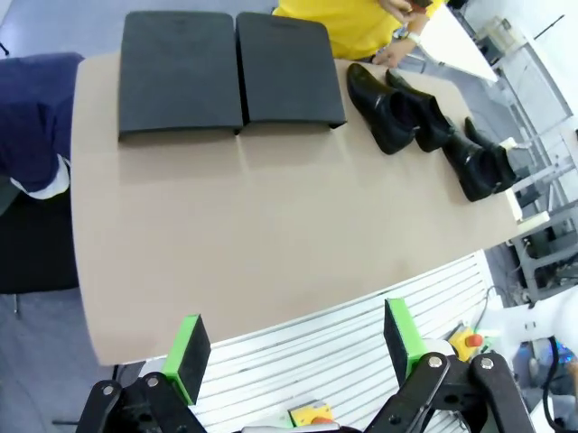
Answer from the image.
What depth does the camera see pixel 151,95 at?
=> Close to 482 millimetres.
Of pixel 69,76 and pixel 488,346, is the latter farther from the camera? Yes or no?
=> yes
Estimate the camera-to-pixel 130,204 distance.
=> Pixel 130,204 sits about 493 millimetres away.
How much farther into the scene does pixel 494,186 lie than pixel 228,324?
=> About 297 millimetres further away.
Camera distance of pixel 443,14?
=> Its depth is about 1373 millimetres.
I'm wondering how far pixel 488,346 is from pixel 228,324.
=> Just about 788 millimetres.
